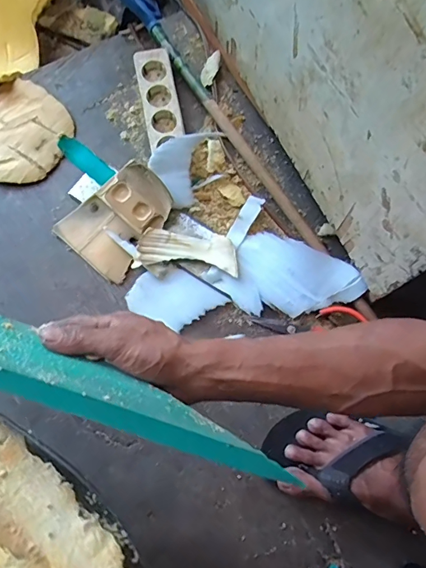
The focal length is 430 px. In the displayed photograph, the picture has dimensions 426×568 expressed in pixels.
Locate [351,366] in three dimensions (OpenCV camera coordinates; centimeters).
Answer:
(11.7, 7.0, 36.2)

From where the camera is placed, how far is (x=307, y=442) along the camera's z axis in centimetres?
55.9

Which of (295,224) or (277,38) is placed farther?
(295,224)

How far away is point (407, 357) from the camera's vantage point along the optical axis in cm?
35.6

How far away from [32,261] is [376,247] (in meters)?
0.476

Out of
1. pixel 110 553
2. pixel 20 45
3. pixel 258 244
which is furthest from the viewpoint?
pixel 20 45

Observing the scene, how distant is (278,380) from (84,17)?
81.6 cm

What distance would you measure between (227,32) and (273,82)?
13.8cm

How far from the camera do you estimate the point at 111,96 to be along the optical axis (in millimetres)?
691

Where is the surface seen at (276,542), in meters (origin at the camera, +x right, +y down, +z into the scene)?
(0.081, 0.332, 0.550)

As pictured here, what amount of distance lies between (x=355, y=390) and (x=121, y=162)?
1.595 feet

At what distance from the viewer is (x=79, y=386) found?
321mm

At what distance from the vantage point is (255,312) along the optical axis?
2.001 feet

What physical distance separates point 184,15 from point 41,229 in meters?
0.436

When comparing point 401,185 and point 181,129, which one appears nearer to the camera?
point 401,185

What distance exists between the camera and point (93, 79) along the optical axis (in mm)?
696

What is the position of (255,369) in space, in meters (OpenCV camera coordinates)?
(0.036, 0.073, 0.367)

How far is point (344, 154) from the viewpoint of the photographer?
484 mm

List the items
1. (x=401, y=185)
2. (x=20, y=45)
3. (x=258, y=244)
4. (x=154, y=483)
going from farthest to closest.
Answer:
(x=20, y=45)
(x=258, y=244)
(x=154, y=483)
(x=401, y=185)

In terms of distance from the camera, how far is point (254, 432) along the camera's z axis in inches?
22.85

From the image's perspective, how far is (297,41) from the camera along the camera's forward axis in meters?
0.465

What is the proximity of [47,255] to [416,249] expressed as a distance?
49.0cm

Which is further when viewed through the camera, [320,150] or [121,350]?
[320,150]
